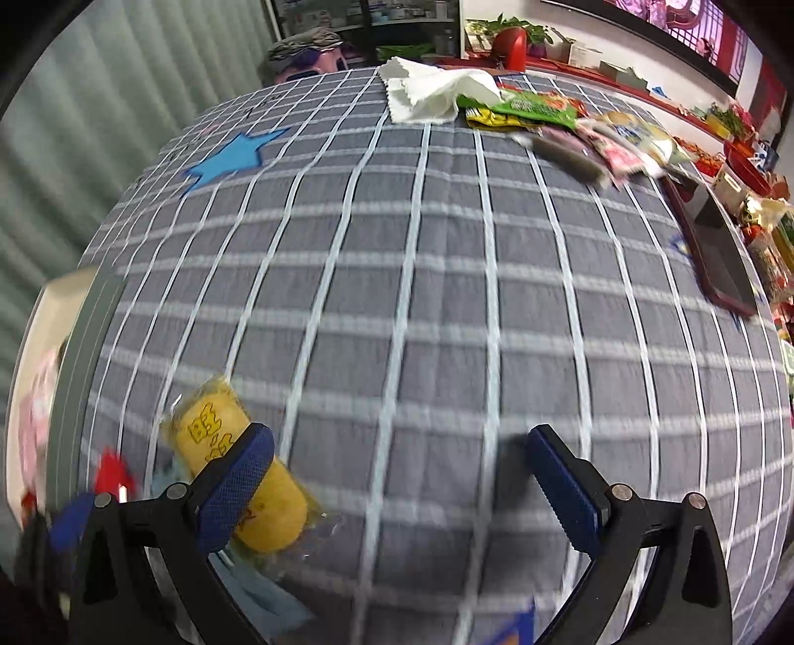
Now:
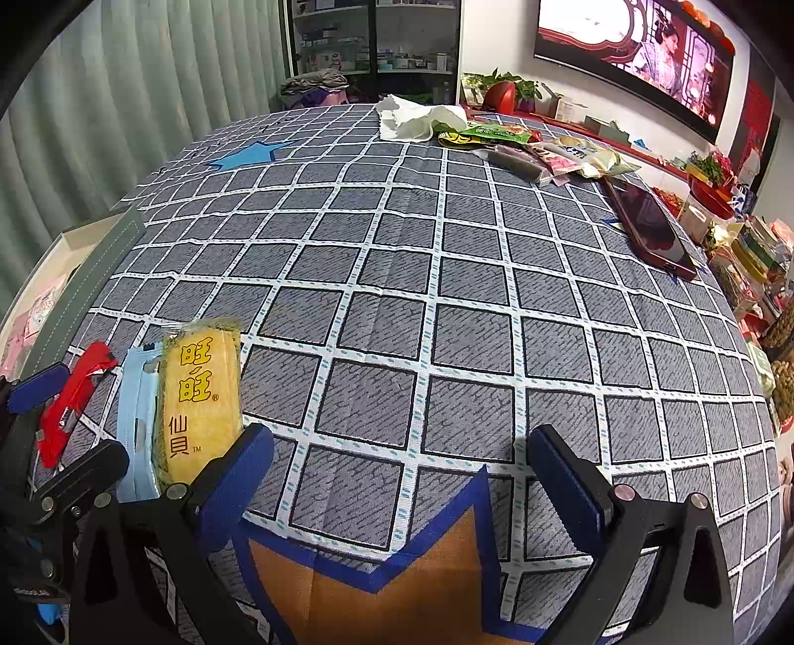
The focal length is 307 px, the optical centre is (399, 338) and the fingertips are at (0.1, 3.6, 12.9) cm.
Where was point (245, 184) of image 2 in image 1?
[229, 210]
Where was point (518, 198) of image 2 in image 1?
[579, 219]
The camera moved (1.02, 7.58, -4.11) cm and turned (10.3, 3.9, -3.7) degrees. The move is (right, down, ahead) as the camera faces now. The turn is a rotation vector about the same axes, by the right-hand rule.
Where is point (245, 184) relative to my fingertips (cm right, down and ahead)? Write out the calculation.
Same point in image 1: (229, 210)
Lens distortion: too large to triangulate
Depth by eye ≈ 23.9 cm
Right of the camera ≈ -14.8 cm
Down from the camera ≈ -14.7 cm
Offset = (right, down, depth) - fingertips = (-14.8, -14.7, 23.9) - (0.1, 3.6, 12.9) = (-14.9, -18.3, 11.0) cm
Would the fingertips close on that exact spot? no
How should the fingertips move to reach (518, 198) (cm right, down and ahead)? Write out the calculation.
Same point in image 1: (579, 219)
Lens distortion: large, but it mostly cancels out here
Without the rotation = (579, 219) rotated by (-10.3, -3.9, 3.7) degrees = (549, 292)
Parallax in y = 292 - 198 = 94 px
Pixels from centre = 292 - 338 = -46 px
Depth = (focal length * move down - pixels from centre * move ahead) / parallax = (307 * 7.58 - (-46) * (-4.11)) / 94 = (2327.06 - 189.06) / 94 = 2138 / 94 = 22.7 cm
Right of the camera ≈ 10.1 cm
Down from the camera ≈ -11.9 cm
Offset = (right, down, depth) - fingertips = (10.1, -11.9, 22.7) - (0.1, 3.6, 12.9) = (10.0, -15.5, 9.8) cm
Would the fingertips close on that exact spot? no
